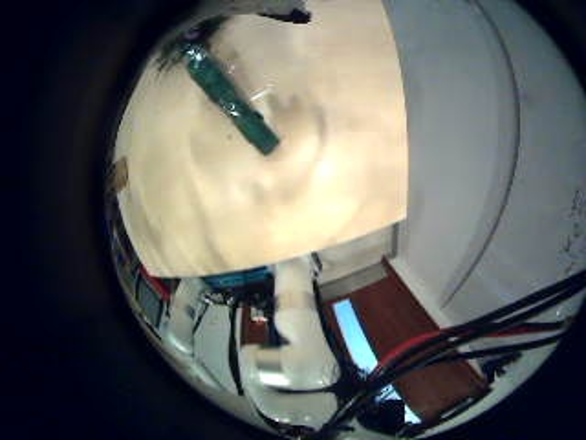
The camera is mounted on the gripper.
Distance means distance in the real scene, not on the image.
[request] How far is pixel <275, 114> from pixel <431, 237>?
[reply] approx. 1.138 m
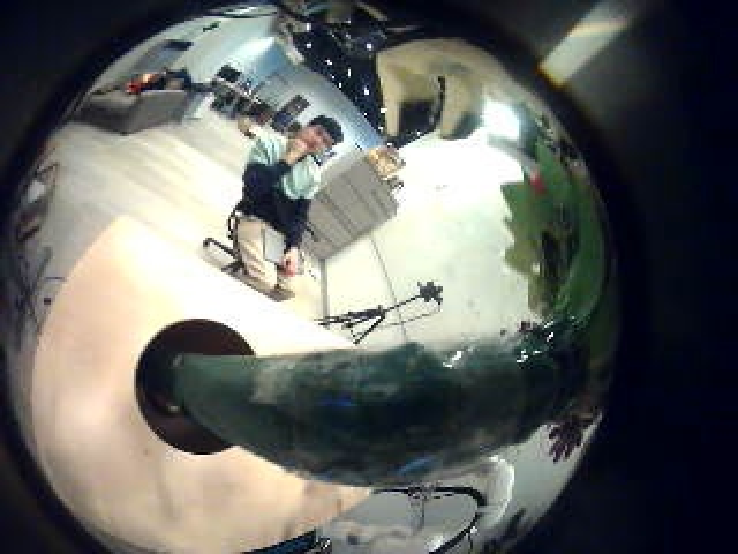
[request] How far is pixel <264, 278> from pixel <264, 181>?
[reply] approx. 0.478 m
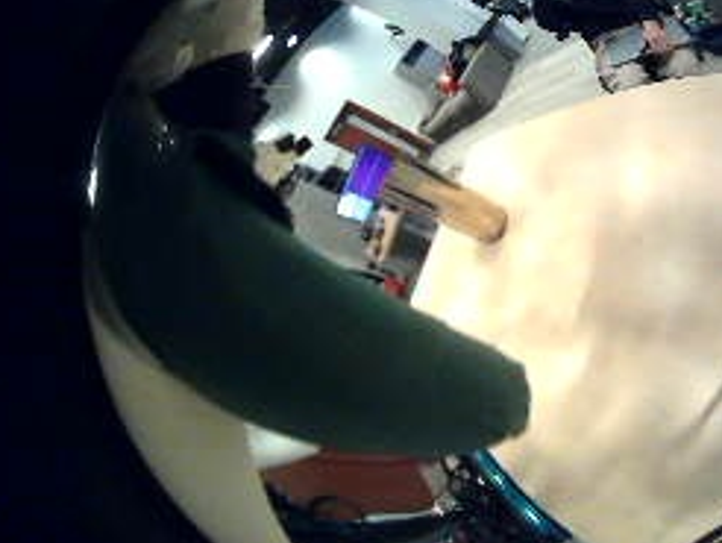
[request] How far is pixel <532, 198> from pixel <333, 115>?
[reply] approx. 4.302 m
